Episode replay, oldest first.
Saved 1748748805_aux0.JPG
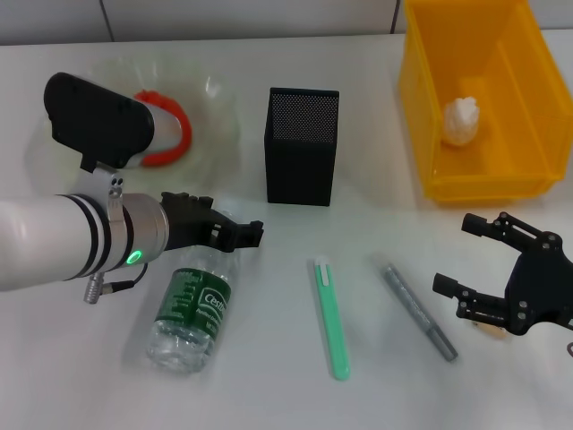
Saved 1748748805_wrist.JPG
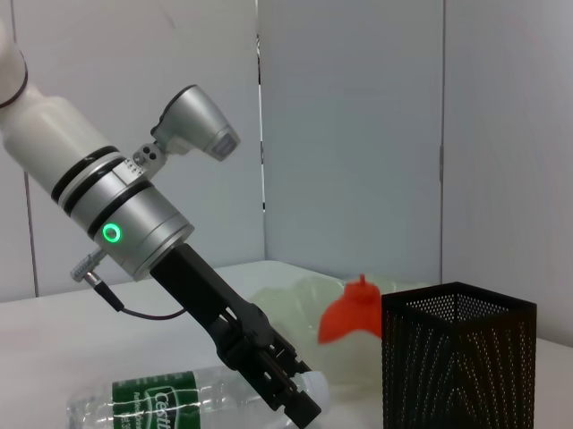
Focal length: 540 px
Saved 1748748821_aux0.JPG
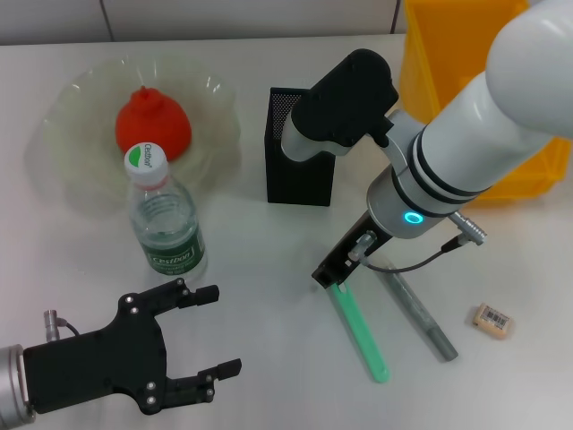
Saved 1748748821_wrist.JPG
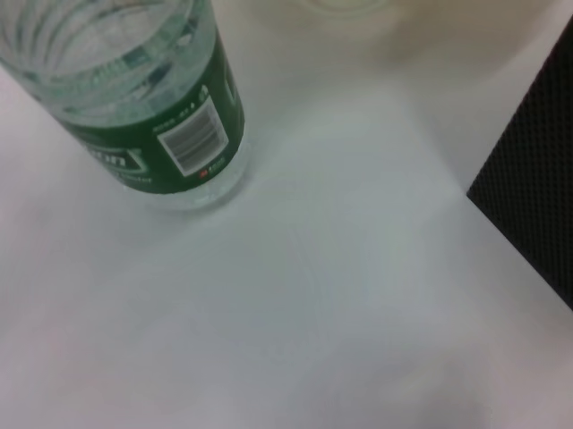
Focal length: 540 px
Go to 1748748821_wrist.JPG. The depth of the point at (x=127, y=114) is 15.3 cm.
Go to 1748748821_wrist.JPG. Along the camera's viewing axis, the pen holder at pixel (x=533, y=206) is 18.7 cm out.
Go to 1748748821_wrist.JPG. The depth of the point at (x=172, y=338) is 21.4 cm.
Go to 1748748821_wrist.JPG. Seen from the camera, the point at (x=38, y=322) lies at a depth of 22.0 cm.
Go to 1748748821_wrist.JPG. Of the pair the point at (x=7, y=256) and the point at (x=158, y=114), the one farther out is the point at (x=7, y=256).
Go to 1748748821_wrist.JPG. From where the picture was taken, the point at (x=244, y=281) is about 21.9 cm away.
